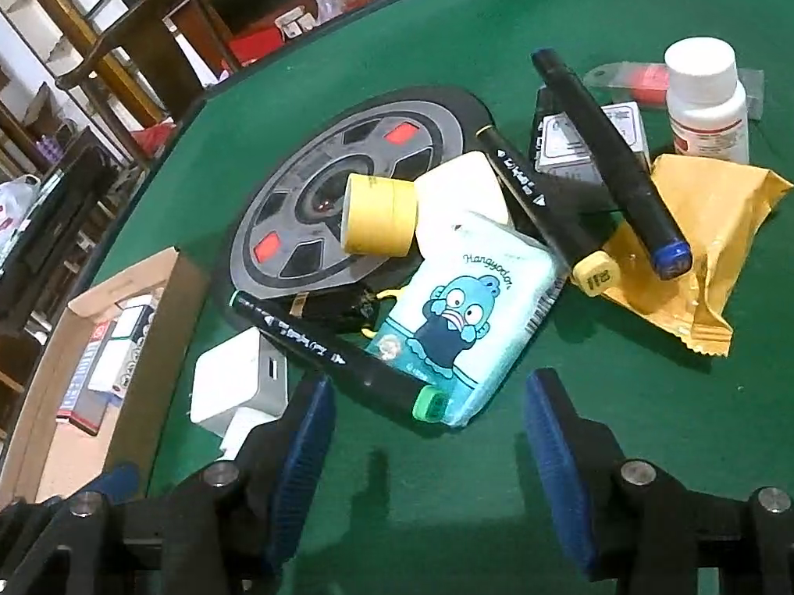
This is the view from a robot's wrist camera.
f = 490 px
> Does a push to the left in the image carry the blue cartoon pack away from or toward the yellow pouch?
away from
> If a tool must reach the white bottle at (x=705, y=87) from the side facing the yellow tape roll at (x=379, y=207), is that left or right, from the camera's view?
left
> Would the yellow tape roll need a longer hook than the white bottle at (x=705, y=87) to pull it in to the camera?
yes
> In a mirror-image copy of this photo, is the yellow pouch to the right or left of the blue cartoon pack?
left
> If a ripple spread out evenly in all directions from the camera, which object would it pass second, the yellow pouch or the yellow tape roll?
the yellow tape roll
> Switching this landscape shot to portrait by rotating it 90 degrees to the left, is the white bottle at (x=705, y=87) above or below the yellow tape roll?
above
